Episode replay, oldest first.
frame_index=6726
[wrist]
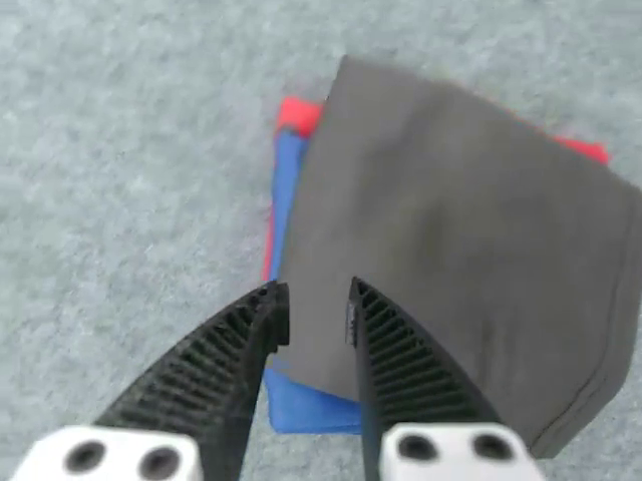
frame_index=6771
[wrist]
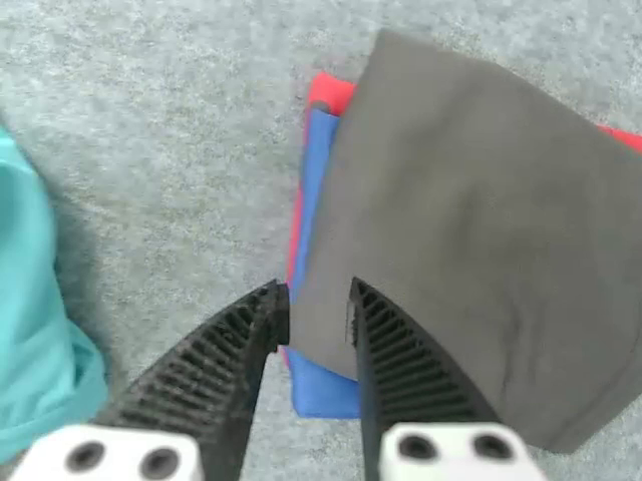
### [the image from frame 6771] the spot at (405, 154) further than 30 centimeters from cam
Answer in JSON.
{"result": false}

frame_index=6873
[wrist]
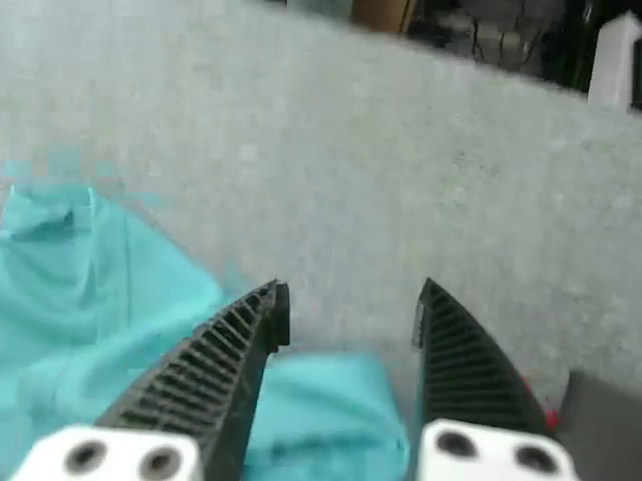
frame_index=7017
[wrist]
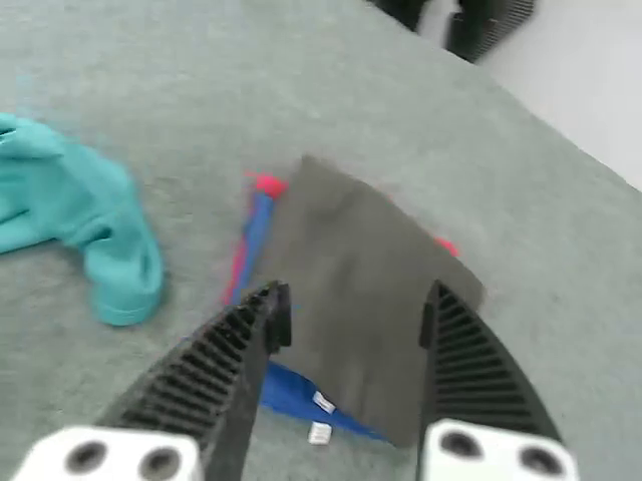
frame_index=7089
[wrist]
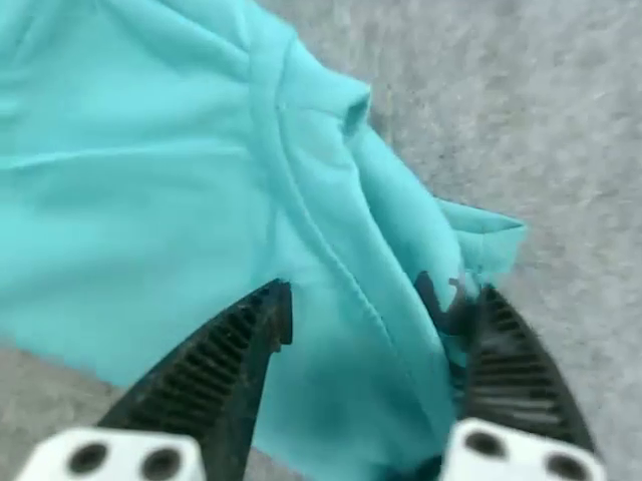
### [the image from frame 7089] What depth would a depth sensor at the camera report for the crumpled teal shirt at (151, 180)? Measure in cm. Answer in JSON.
{"result_cm": 11.8}

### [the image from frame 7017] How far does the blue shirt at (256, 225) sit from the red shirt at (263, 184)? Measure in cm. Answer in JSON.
{"result_cm": 4.2}

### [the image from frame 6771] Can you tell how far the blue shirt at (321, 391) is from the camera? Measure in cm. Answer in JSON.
{"result_cm": 19.8}

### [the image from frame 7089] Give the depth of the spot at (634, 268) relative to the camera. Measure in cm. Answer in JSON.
{"result_cm": 14.0}

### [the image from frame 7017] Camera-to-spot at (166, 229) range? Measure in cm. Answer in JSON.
{"result_cm": 32.6}

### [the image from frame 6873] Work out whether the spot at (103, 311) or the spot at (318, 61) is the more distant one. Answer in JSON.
{"result": "spot at (318, 61)"}

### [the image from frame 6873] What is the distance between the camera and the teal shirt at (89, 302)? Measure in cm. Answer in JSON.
{"result_cm": 26.0}

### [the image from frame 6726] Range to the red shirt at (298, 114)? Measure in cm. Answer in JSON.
{"result_cm": 22.8}

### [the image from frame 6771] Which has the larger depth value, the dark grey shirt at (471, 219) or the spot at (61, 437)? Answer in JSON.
{"result": "dark grey shirt at (471, 219)"}

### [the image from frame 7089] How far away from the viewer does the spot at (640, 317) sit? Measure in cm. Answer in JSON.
{"result_cm": 14.8}

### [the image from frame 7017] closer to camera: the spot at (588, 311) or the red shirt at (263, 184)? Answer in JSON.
{"result": "red shirt at (263, 184)"}

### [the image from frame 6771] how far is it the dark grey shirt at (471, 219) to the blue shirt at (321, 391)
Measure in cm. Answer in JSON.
{"result_cm": 9.9}

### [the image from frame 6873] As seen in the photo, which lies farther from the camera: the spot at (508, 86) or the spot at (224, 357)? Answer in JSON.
{"result": "spot at (508, 86)"}

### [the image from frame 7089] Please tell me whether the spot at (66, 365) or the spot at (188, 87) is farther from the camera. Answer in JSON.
{"result": "spot at (66, 365)"}

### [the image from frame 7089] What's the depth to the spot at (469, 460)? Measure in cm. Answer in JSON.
{"result_cm": 7.0}

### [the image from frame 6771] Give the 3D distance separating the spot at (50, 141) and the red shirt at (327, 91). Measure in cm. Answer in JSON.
{"result_cm": 13.7}

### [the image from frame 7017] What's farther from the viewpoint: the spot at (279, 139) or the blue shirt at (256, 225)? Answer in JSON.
{"result": "spot at (279, 139)"}

